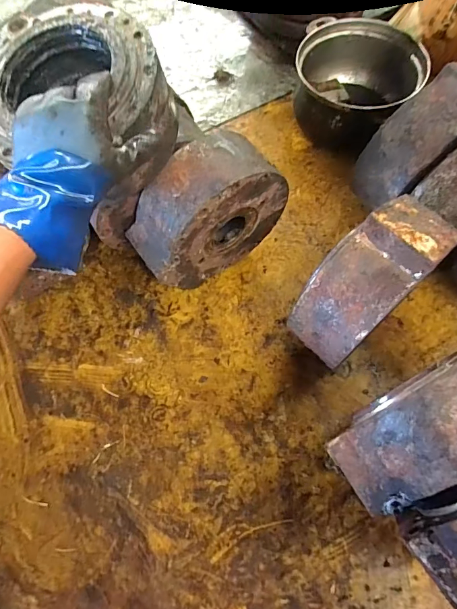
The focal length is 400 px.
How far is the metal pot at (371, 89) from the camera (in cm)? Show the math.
Endpoints: (295, 67), (431, 67)
True size ≈ 27.3 cm
Apparent size = 431 - 295 = 136 px
Depth = focal length × true size / apparent size = 400 × 27.3 / 136 = 80.3 cm
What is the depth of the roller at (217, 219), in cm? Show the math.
Endpoints: (147, 267), (263, 156)
True size ≈ 25.1 cm
Apparent size = √((263 - 147)² + (267 - 156)²) = 161 px
Depth = focal length × true size / apparent size = 400 × 25.1 / 161 = 62.4 cm
